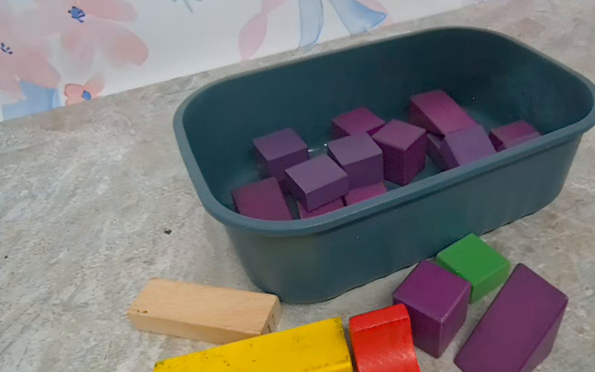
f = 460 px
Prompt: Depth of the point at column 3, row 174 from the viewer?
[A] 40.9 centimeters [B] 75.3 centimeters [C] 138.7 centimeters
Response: [A] 40.9 centimeters

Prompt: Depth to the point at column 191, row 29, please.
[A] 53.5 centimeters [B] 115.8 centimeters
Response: [A] 53.5 centimeters

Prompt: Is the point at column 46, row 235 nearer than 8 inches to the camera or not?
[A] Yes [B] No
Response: [B] No

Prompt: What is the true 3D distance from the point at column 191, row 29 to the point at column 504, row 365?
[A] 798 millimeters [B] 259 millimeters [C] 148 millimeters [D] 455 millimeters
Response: [D] 455 millimeters

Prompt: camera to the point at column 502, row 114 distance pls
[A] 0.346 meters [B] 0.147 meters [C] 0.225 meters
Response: [A] 0.346 meters

